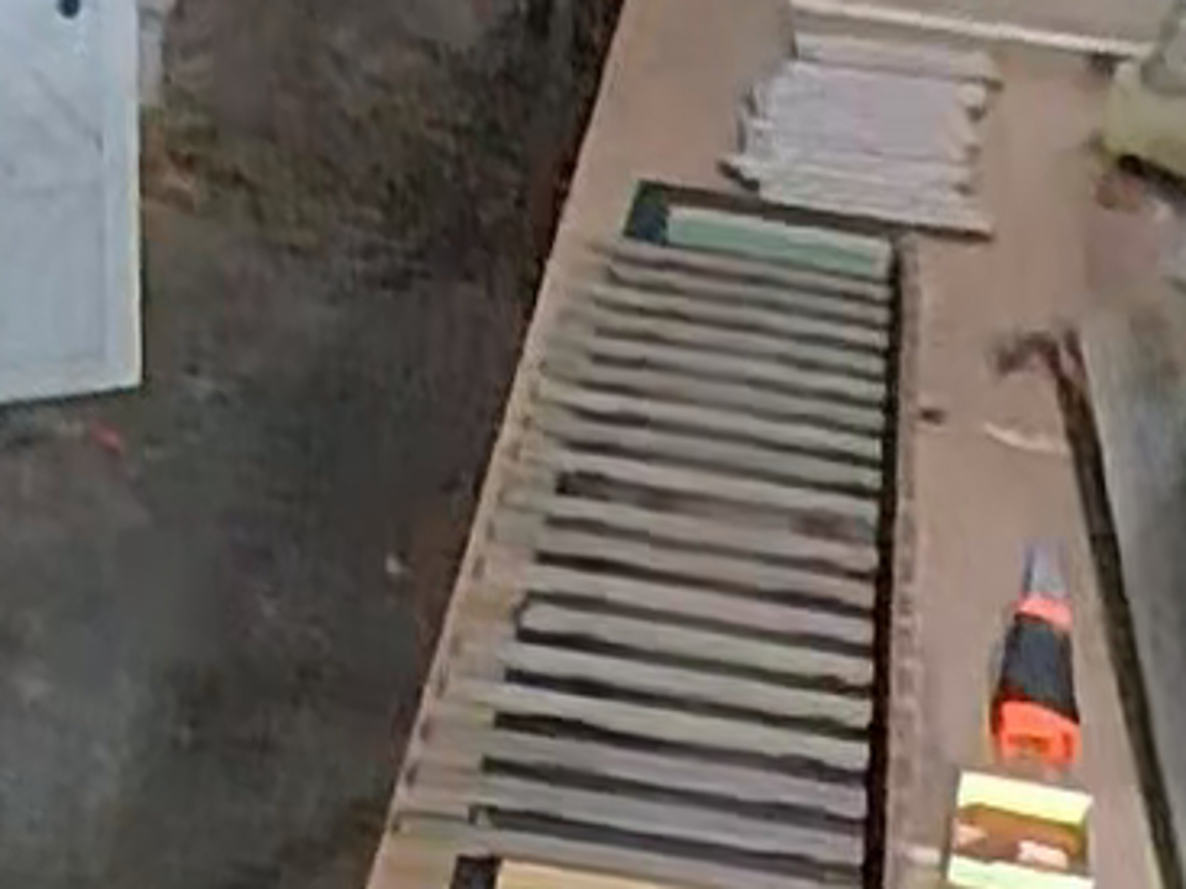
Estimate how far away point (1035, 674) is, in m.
1.159
